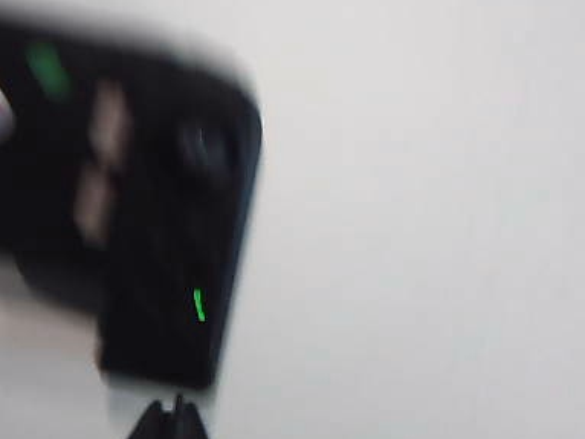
Estimate depth: pixel (x=374, y=320). Measure in centimetres. Digits only.
Answer: 26.3
Say whether pixel (x=8, y=84) is located less than 9.9 centimetres from the camera that shot this. (yes/no)
Answer: No.
is pixel (x=275, y=367) further away than 48 centimetres from cam
(yes/no)
Answer: No.
Tell me the depth offset from pixel (x=141, y=331) to pixel (x=261, y=331). Measure in centimetres. Digits only.
Answer: 4.9
